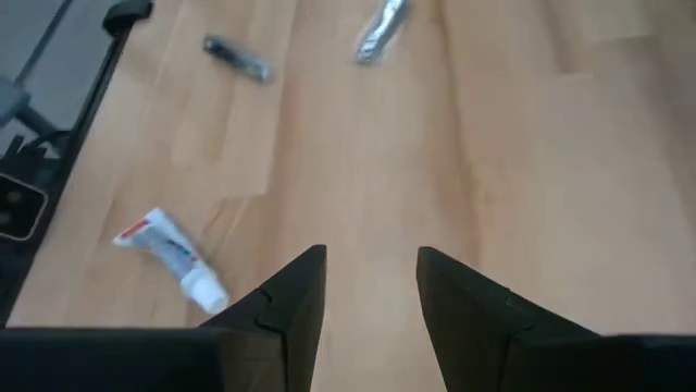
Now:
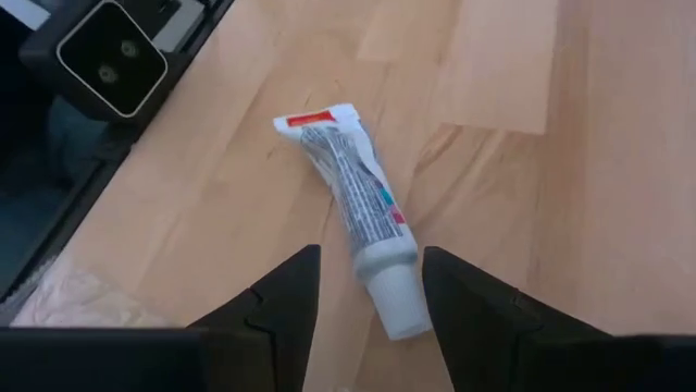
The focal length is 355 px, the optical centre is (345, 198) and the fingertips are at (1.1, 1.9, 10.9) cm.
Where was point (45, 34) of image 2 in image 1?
out of view
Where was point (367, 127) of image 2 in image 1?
[172, 215]
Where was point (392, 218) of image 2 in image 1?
[190, 260]
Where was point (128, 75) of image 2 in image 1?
[18, 214]
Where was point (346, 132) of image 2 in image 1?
[157, 227]
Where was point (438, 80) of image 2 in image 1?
[216, 169]
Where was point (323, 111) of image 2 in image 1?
[143, 219]
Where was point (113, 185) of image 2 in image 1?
[26, 286]
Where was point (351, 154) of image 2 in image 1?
[162, 237]
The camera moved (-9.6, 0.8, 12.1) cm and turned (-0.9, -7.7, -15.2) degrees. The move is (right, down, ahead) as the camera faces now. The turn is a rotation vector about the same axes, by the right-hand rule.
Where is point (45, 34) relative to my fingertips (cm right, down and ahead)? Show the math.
Same point in image 1: out of view, so can't triangulate
Depth: about 15.2 cm
Right of the camera: about -13.0 cm
Down from the camera: about -7.1 cm
From the fingertips = (right, down, depth) - fingertips = (-13.0, -7.1, 15.2) - (1.1, 1.9, 10.9) = (-14.1, -9.0, 4.3) cm
Between the fingers? no
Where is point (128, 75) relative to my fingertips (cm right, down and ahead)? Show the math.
Same point in image 1: (18, 214)
Lens distortion: small
Corrected for the turn = (18, 214) rotated by (0.9, 7.7, 15.2) degrees = (103, 135)
Parallax in y = 135 - 75 = 60 px
Pixels from centre = 135 - 198 = -63 px
Depth = (focal length * move down - pixels from centre * move ahead) / parallax = (355 * 0.8 - (-63) * 12.1) / 60 = (284 - (-762.3)) / 60 = 1046.3 / 60 = 17.4 cm
Right of the camera = (x - centre x) * depth / focal length = (128 - 345) * 17.4 / 355 = -10.6 cm
Down from the camera = (y - centre y) * depth / focal length = (75 - 198) * 17.4 / 355 = -6.0 cm
From the fingertips = (right, down, depth) - fingertips = (-10.6, -6.0, 17.4) - (1.1, 1.9, 10.9) = (-11.7, -7.9, 6.5) cm
Between the fingers? no
